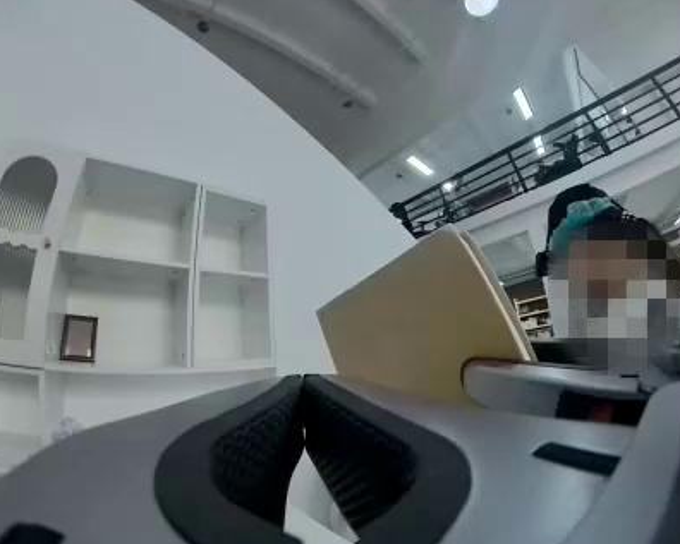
> For this photo, is pixel (297, 28) or pixel (455, 138) closer to the camera? Answer in JSON.
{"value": "pixel (297, 28)"}
> How far is pixel (215, 335) from where the picture was taken in feet? Answer in JSON.
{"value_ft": 3.1}
> Tell me which of pixel (433, 103) and pixel (115, 445) sits nearer to the lens. Answer in JSON.
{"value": "pixel (115, 445)"}
> If I'm looking through this camera, how far away is pixel (438, 47) in feet? Answer in JSON.
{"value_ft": 12.3}
